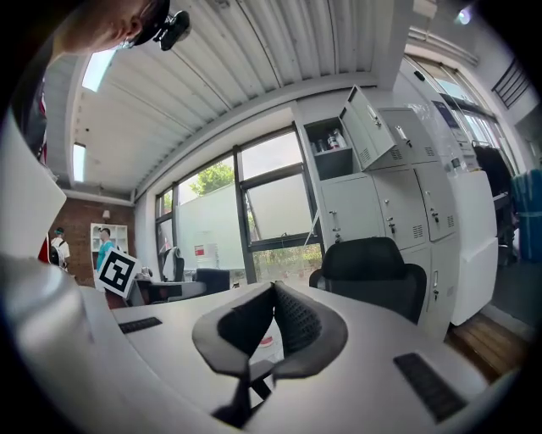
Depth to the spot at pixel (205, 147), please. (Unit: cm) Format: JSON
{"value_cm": 174}
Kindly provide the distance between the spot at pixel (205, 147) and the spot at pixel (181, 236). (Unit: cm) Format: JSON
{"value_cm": 171}
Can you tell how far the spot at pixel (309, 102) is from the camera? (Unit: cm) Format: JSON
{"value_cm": 124}
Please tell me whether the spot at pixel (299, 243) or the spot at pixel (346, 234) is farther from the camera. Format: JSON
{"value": "spot at pixel (299, 243)"}
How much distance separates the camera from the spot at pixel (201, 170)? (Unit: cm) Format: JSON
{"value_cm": 214}
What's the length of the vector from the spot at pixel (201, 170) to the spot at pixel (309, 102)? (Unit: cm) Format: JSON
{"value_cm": 207}
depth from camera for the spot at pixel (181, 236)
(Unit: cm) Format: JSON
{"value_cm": 221}
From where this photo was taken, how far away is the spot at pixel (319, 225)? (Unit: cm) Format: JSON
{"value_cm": 137}
